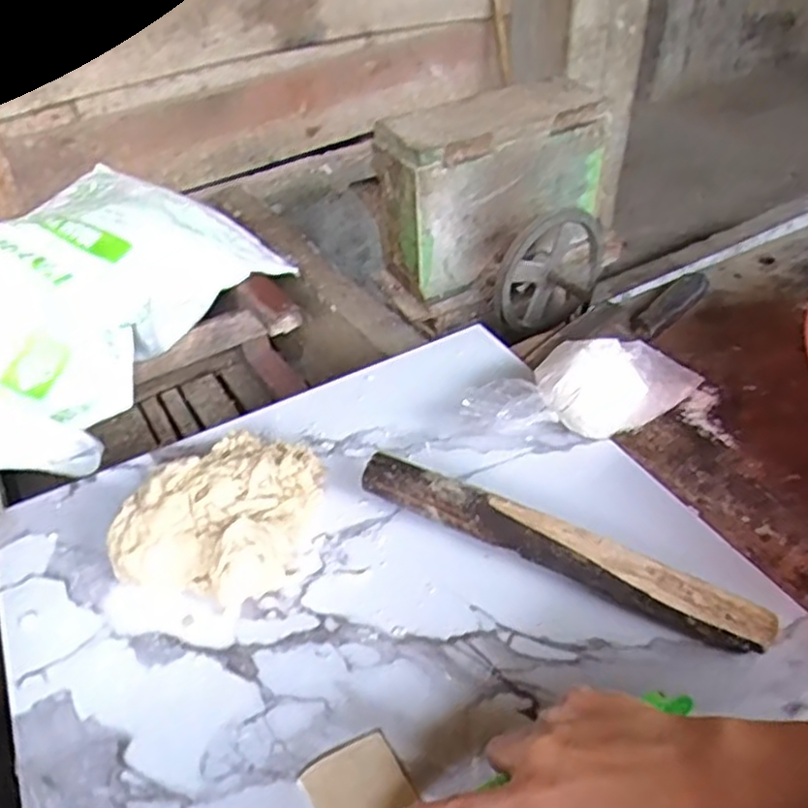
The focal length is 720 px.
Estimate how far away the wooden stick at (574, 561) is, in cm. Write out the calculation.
Edge pixels: (368, 463), (772, 643)
Physical size ≈ 32.2 cm
Apparent size = √((772 − 368)² + (643 − 463)²) = 442 px
Distance from the camera = focal length × physical size / apparent size = 720 × 32.2 / 442 = 52.5 cm
